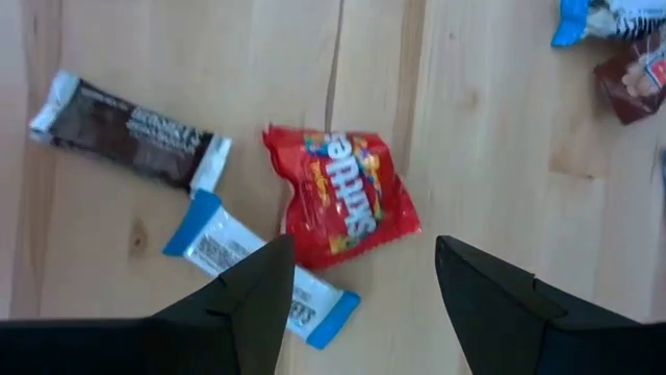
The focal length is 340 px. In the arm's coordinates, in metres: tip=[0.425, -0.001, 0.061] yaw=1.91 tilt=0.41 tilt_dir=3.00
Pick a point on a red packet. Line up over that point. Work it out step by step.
Red packet: at (342, 198)
Going straight down, the gripper lands at: (339, 234)
Error right in the image ≈ 0.001 m
Error up in the image ≈ 0.017 m
Image right, in the arm's axes = (cos(yaw), sin(yaw)) = (cos(1.91), sin(1.91)) = (-0.333, 0.943)
Image up, in the arm's axes = (-sin(yaw), cos(yaw)) = (-0.943, -0.333)
Move = error right * image right + error up * image up = 0.001 * (-0.333, 0.943) + 0.017 * (-0.943, -0.333) = (-0.016, -0.005) m
Target = tip + move = (0.425, -0.001) + (-0.016, -0.005) = (0.409, -0.006) m
Length of the move = sqrt((-0.016)^2 + (-0.005)^2) = 0.017 m
Lined up already (within 0.02 m)? 0.017 < 0.02, so yes
